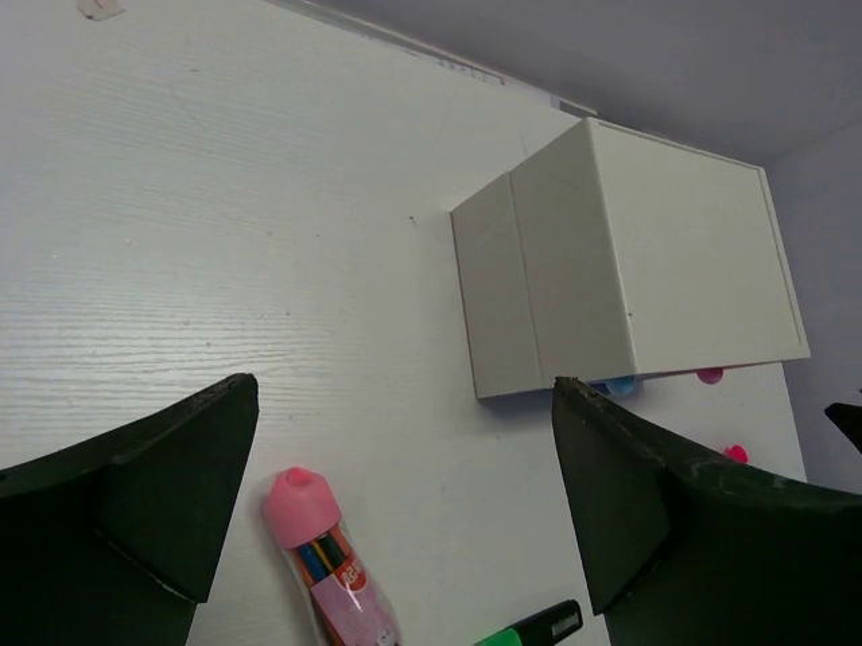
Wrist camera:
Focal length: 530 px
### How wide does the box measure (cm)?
approx. 17.0 centimeters

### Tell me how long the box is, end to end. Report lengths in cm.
approx. 27.7 centimeters

